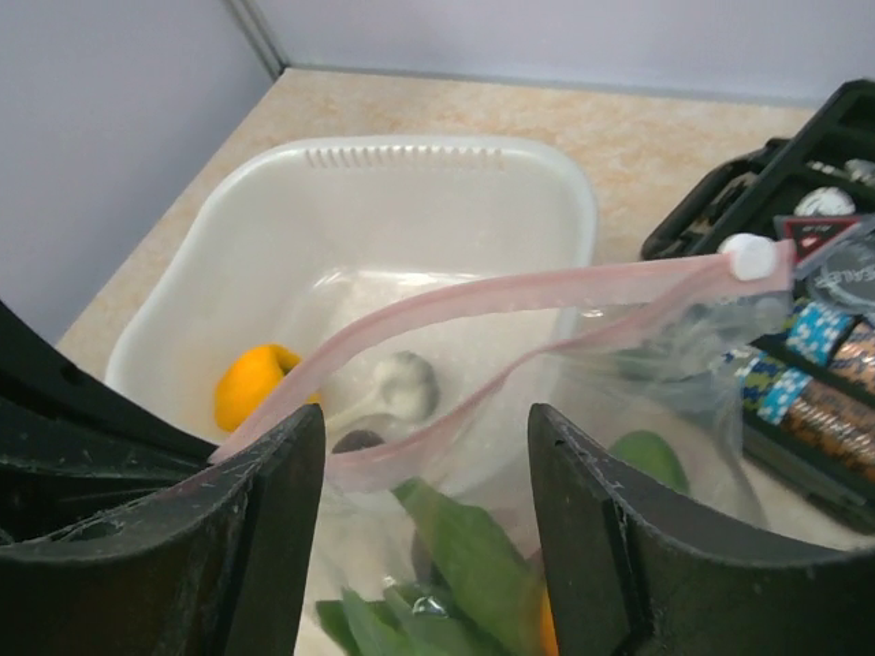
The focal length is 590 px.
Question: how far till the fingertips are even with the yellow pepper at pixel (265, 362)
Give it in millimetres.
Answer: 224mm

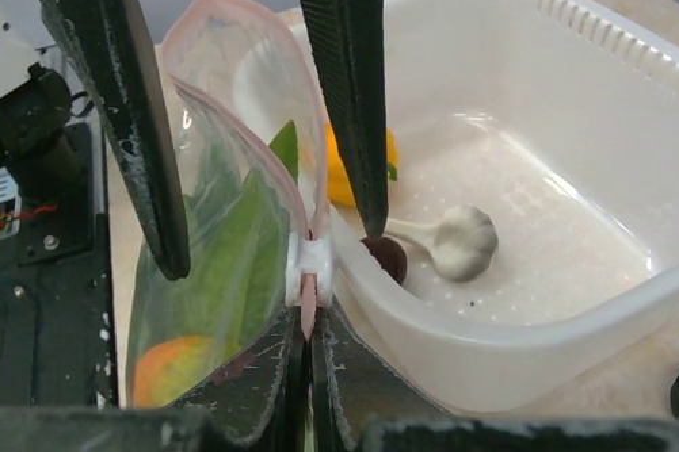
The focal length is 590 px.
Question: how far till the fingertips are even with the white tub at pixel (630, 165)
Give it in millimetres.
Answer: 249mm

